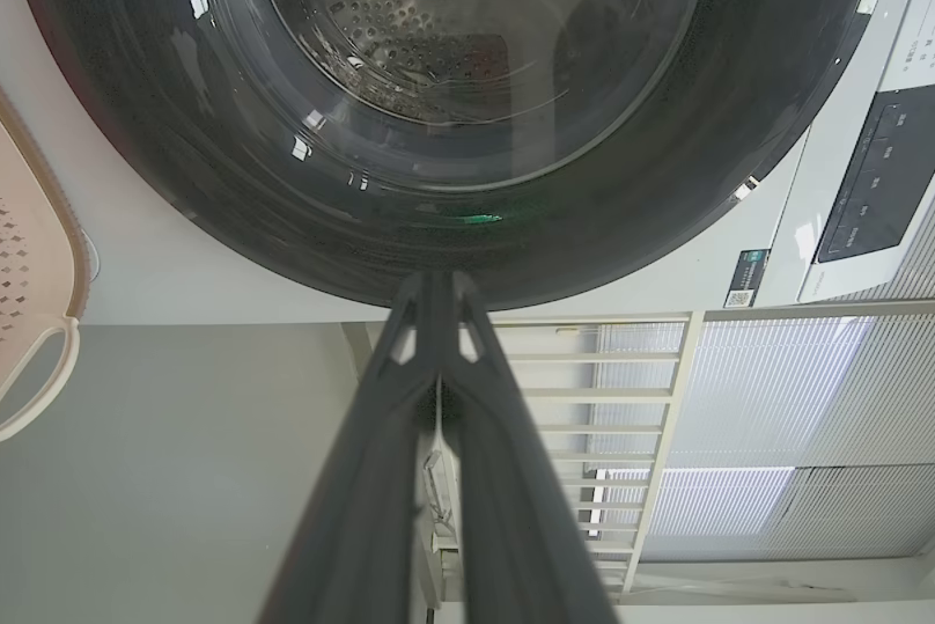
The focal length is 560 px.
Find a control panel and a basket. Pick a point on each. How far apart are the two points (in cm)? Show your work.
Control panel: pixel (888, 174), depth ≈ 42.1 cm
Basket: pixel (7, 241), depth ≈ 45.8 cm
Gap in the image plane ≈ 70.5 cm
Depth gap = 45.8 − 42.1 = 3.7 cm
Distance = √(gap in the image plane² + depth gap²) = √(70.5² + 3.7²) = 70.6 cm
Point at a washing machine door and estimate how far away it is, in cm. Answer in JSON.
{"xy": [461, 21], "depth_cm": 39.1}
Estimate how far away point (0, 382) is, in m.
0.411
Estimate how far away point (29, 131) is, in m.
0.426
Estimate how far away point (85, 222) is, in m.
0.481
